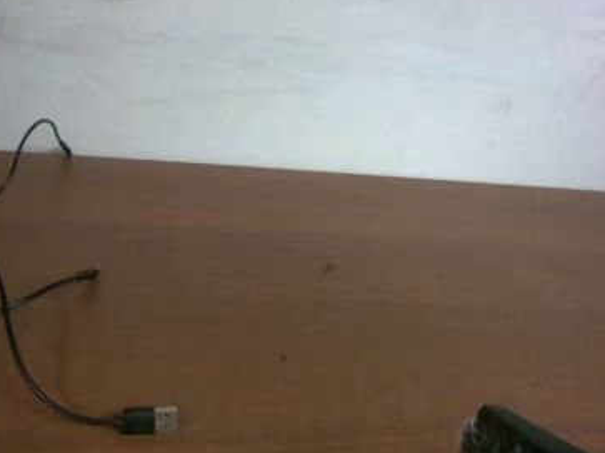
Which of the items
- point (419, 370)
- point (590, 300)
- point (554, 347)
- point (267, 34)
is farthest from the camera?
point (267, 34)

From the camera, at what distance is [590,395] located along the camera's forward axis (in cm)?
39.4

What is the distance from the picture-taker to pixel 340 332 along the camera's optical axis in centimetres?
39.9

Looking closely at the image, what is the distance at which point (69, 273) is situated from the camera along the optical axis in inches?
15.49

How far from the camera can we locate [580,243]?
0.606m

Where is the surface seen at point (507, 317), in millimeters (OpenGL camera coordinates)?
(161, -73, -458)

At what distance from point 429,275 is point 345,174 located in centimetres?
20.8

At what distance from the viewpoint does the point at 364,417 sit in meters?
0.331

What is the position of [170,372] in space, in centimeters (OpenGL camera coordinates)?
(-8.3, -9.1, -32.9)

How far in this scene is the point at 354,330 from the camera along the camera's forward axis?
40.3 cm

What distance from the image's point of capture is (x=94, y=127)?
0.576 m

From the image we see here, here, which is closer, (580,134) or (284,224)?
(284,224)

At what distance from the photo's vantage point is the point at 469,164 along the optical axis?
699 millimetres

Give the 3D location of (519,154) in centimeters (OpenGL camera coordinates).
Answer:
(26.0, 8.8, -70.7)

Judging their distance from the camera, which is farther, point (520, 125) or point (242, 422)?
point (520, 125)

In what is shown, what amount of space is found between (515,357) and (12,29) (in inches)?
21.29

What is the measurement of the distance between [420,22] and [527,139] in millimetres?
208

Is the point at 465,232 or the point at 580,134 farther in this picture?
the point at 580,134

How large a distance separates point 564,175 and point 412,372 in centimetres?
46.8

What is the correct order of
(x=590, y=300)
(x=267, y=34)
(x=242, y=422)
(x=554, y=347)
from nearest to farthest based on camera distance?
(x=242, y=422)
(x=554, y=347)
(x=590, y=300)
(x=267, y=34)

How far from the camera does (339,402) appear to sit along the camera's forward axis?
1.108ft

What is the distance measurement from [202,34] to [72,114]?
0.165m

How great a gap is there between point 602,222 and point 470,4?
291mm
